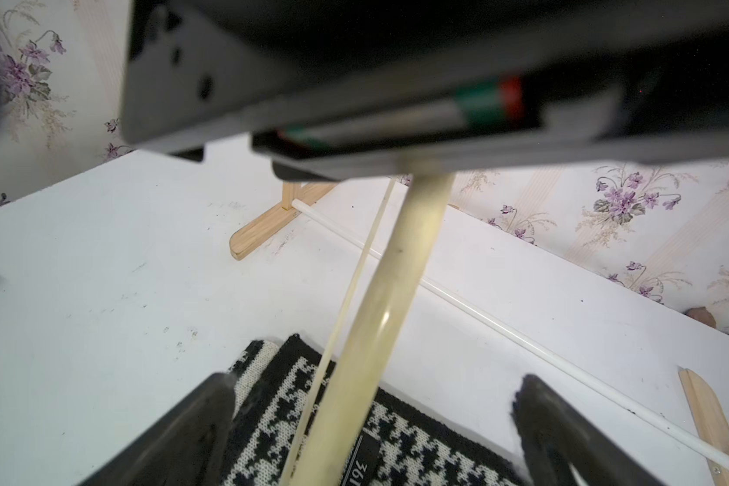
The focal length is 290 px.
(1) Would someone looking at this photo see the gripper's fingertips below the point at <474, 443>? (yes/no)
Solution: No
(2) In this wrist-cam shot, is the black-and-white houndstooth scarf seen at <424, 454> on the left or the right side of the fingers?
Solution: right
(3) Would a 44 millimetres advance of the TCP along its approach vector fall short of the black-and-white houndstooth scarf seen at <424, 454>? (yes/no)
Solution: Yes
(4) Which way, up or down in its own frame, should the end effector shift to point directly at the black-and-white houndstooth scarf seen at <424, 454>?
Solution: Down
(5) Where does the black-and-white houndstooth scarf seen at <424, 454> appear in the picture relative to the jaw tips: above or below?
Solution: Below
